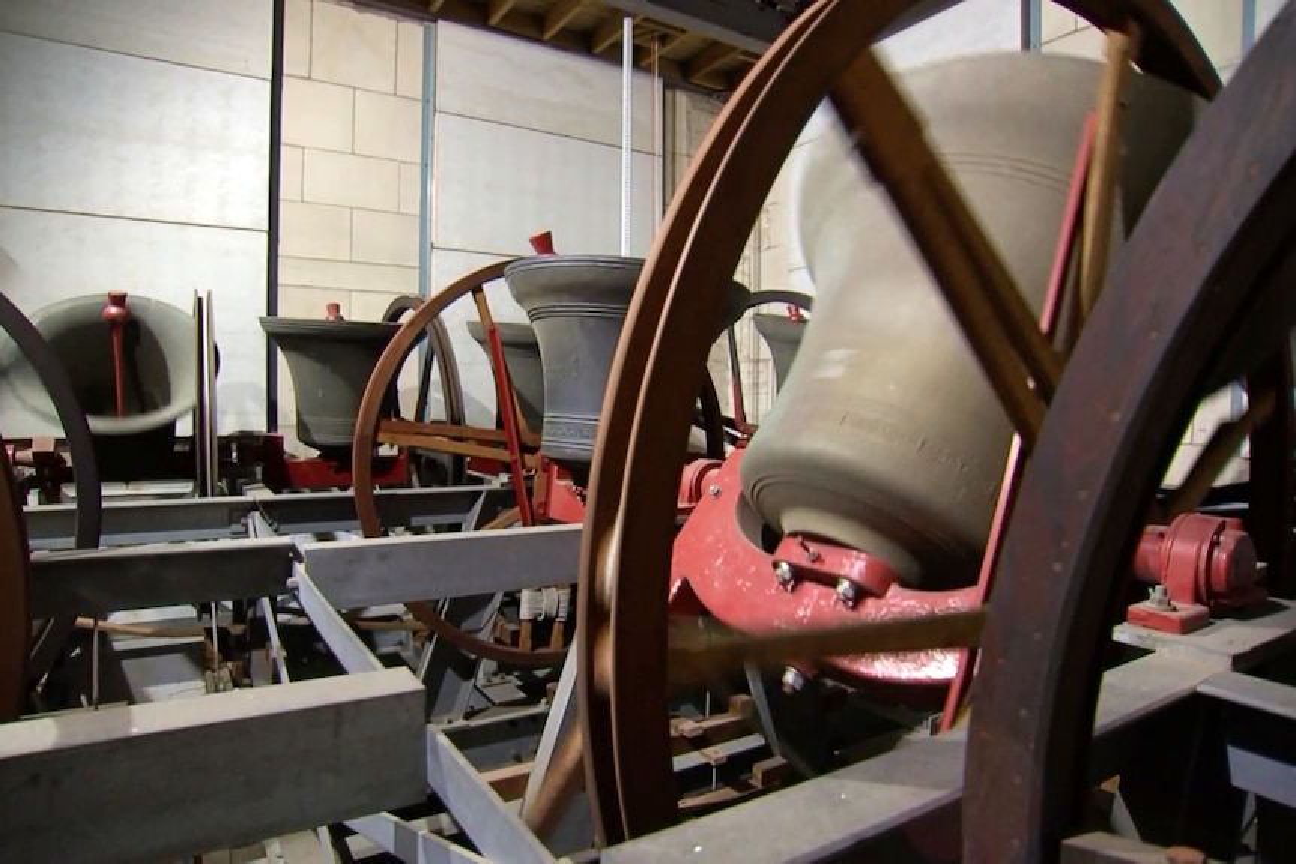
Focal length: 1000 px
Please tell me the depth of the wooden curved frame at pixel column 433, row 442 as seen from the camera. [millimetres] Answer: 3629 millimetres
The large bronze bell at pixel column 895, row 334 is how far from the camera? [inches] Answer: 75.1 inches
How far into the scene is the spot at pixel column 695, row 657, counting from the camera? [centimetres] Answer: 169.2 centimetres
